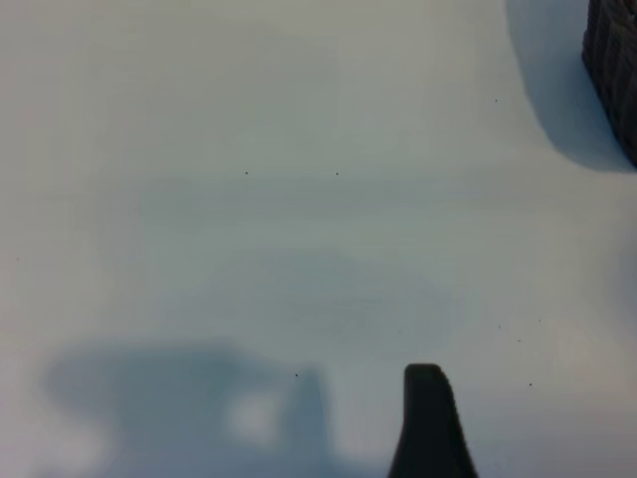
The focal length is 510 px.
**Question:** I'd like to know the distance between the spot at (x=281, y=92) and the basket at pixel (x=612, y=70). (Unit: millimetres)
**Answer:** 262 mm

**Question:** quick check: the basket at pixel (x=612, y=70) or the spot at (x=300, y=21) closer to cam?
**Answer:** the basket at pixel (x=612, y=70)

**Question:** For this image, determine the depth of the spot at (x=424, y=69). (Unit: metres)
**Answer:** 0.443 m

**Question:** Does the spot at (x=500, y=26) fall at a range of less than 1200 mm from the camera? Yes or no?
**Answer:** yes

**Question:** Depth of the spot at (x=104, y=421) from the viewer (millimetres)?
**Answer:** 296 mm

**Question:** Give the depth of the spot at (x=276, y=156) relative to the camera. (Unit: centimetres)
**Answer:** 39.3 cm

